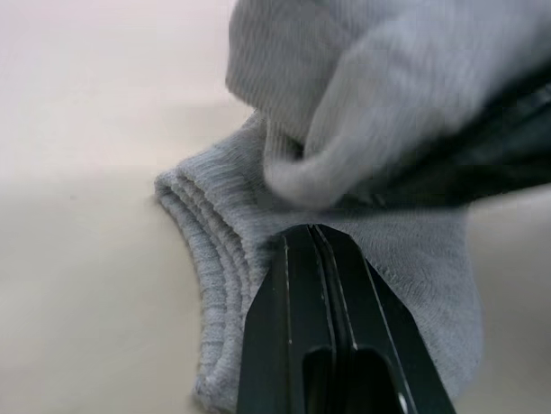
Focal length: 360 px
Q1. How much distance separates the camera from the ribbed grey socks seen at (x=244, y=253)? I need it in cm. Number only.
A1. 9.0

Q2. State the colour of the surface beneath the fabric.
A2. The surface is off-white.

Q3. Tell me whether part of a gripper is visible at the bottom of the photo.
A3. Yes, part of a gripper is visible at the bottom.

Q4. the point at (x=296, y=37) further than 20 centimetres from cam
A4. No

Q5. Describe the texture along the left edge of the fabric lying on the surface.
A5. Ribbed knit

